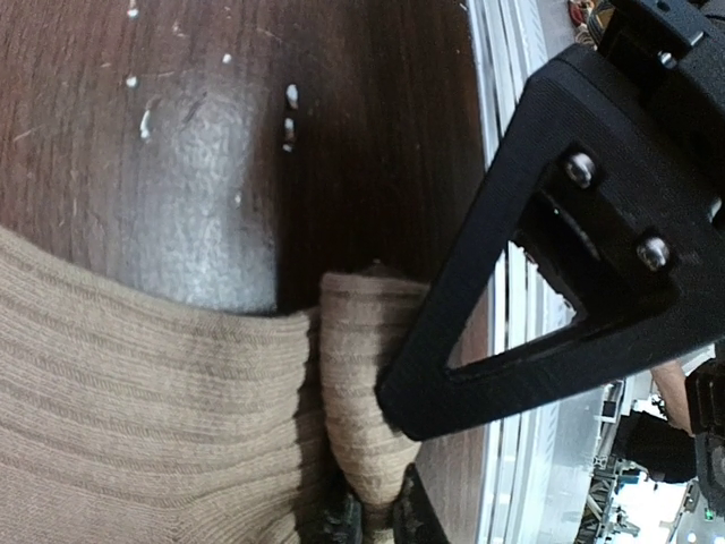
Gripper vs the tan-beige ribbed sock at (162, 422) in the camera picture: move up or move down to point straight at it? Format: JSON
Answer: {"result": "up"}
The tan-beige ribbed sock at (162, 422) — left of the gripper or not? Format: JSON
Answer: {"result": true}
